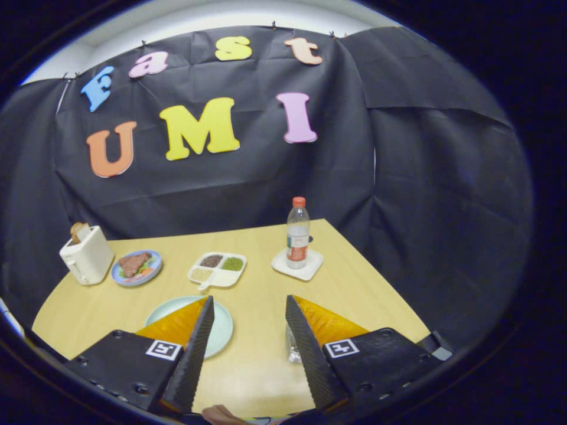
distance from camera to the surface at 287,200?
38.6 inches.

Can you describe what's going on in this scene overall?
A two-fingered gripper reaches over a light wooden table set with dishes, food, a toaster and a bottle. Behind the table hangs a dark curtain decorated with big colourful letters.

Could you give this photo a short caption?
Gripper over a table of food

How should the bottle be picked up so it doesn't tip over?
Grip its body gently, lift straight up

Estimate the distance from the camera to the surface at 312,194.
39.3 inches from the camera.

